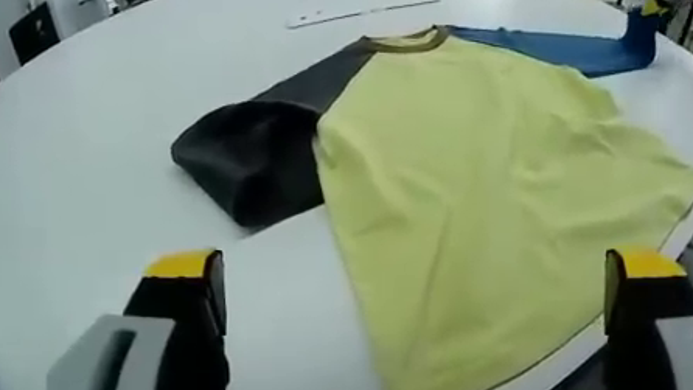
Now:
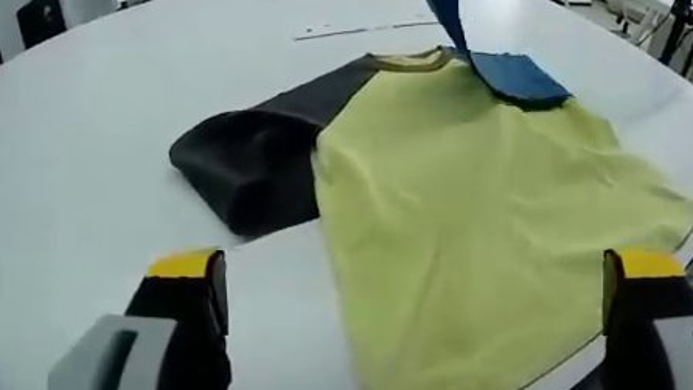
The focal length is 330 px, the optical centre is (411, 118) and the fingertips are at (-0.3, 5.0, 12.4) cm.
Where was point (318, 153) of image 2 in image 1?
[319, 139]
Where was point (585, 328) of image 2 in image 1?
[596, 301]
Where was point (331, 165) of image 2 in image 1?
[333, 150]
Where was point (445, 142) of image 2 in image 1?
[446, 119]
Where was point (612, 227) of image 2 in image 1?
[618, 197]
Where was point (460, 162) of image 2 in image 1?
[462, 138]
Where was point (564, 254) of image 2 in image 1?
[573, 225]
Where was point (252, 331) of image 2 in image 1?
[259, 322]
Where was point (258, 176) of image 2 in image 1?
[261, 167]
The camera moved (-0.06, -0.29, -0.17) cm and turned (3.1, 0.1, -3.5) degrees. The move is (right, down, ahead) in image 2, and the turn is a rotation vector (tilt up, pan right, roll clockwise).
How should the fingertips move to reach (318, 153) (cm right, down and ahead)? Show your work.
Same point in image 1: (319, 139)
Lens distortion: small
Without the rotation = (319, 139) rotated by (-3.1, -0.1, 3.5) degrees = (316, 151)
Disparity in x = 316 − 318 = -2 px, too small to triangulate
Estimated depth ≈ 30.0 cm
Right of the camera ≈ -8.7 cm
Down from the camera ≈ 3.3 cm
Offset = (right, down, depth) − fingertips = (-8.7, 3.3, 30.0) − (-0.3, 5.0, 12.4) = (-8.4, -1.7, 17.6) cm
If I closed now, would that point be between the fingertips? no
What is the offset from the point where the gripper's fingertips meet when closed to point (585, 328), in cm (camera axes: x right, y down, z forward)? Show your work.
Same point in image 1: (596, 301)
Lens distortion: too large to triangulate
Estimated depth ≈ 17.5 cm
Right of the camera ≈ 12.5 cm
Down from the camera ≈ 15.1 cm
Offset = (right, down, depth) − fingertips = (12.5, 15.1, 17.5) − (-0.3, 5.0, 12.4) = (12.8, 10.1, 5.1) cm
If I closed now, would that point be between the fingertips? no
